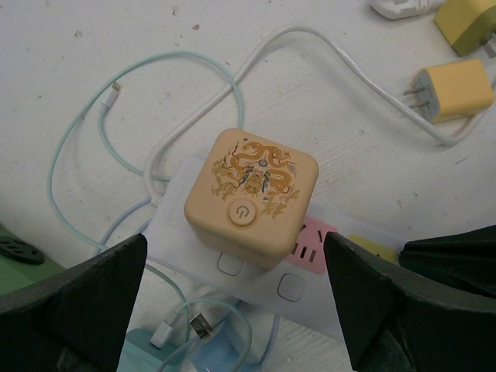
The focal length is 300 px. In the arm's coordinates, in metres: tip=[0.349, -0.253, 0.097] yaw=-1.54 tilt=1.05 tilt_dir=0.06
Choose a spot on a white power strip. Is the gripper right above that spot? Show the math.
White power strip: pixel (256, 275)
Going straight down, the gripper lands at: (236, 238)
Error right in the picture ≈ 0.007 m
Error up in the picture ≈ -0.021 m
Picture right, in the arm's axes = (cos(yaw), sin(yaw)) = (cos(-1.54), sin(-1.54)) = (0.031, -1.000)
Picture up, in the arm's axes = (-sin(yaw), cos(yaw)) = (1.000, 0.031)
Move = error right × picture right + error up × picture up = 0.007 × (0.031, -1.000) + (-0.021) × (1.000, 0.031) = (-0.021, -0.008) m
Goal = tip + move = (0.349, -0.253) + (-0.021, -0.008) = (0.328, -0.261) m
Length of the move = √((-0.021)² + (-0.008)²) = 0.022 m
Lined up (within 0.02 m)? 0.022 ≥ 0.02, so no
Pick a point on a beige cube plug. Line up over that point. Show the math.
Beige cube plug: pixel (252, 194)
Going straight down, the gripper lands at: (236, 238)
Error right in the picture ≈ 0.008 m
Error up in the picture ≈ 0.021 m
Picture right, in the arm's axes = (cos(yaw), sin(yaw)) = (cos(-1.54), sin(-1.54)) = (0.031, -1.000)
Picture up, in the arm's axes = (-sin(yaw), cos(yaw)) = (1.000, 0.031)
Move = error right × picture right + error up × picture up = 0.008 × (0.031, -1.000) + 0.021 × (1.000, 0.031) = (0.021, -0.007) m
Goal = tip + move = (0.349, -0.253) + (0.021, -0.007) = (0.370, -0.260) m
Length of the move = √(0.021² + (-0.007)²) = 0.022 m
Lined up to begin with (within 0.02 m)? 0.022 ≥ 0.02, so no
